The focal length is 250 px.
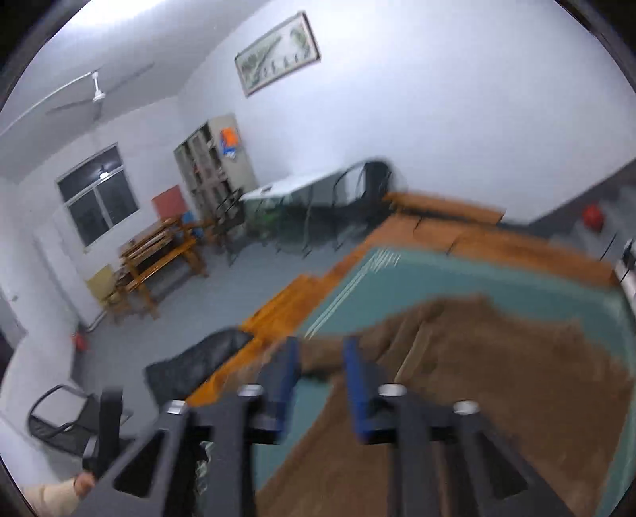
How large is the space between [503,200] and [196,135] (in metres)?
3.783

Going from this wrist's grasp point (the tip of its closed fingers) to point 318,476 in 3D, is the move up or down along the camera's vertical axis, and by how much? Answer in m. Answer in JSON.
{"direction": "down", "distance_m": 0.234}

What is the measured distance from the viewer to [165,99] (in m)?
2.752

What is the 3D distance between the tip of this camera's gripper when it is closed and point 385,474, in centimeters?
25.8

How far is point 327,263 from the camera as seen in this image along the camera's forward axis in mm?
2178

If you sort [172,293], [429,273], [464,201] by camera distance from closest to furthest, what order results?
1. [429,273]
2. [464,201]
3. [172,293]

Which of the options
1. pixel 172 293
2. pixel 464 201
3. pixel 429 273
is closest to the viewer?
pixel 429 273

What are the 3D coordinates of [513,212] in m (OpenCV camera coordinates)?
(1.539, -0.547, 1.471)

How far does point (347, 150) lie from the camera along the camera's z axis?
214.3 cm

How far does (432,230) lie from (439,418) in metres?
0.778

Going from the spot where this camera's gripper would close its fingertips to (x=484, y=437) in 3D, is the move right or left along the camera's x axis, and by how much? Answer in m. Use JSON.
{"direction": "right", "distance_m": 0.051}

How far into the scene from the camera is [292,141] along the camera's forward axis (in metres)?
2.438

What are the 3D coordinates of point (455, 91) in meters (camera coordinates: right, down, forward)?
(0.996, -1.408, 1.209)

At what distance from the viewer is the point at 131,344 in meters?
1.906

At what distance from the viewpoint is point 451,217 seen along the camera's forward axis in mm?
1505

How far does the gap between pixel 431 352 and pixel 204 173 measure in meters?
3.808

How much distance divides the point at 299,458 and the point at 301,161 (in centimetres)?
278.1

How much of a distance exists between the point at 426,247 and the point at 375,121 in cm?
171.7

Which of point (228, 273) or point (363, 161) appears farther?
point (228, 273)

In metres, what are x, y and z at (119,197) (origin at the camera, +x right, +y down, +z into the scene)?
(-3.182, -1.296, 2.687)

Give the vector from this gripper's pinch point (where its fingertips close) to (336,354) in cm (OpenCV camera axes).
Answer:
(2.4, 9.3, 28.7)

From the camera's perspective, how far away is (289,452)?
0.309 m

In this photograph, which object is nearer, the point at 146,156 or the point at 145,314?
the point at 145,314

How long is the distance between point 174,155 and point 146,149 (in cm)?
55.4

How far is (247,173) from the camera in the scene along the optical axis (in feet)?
9.953

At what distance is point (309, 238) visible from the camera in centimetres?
270.5
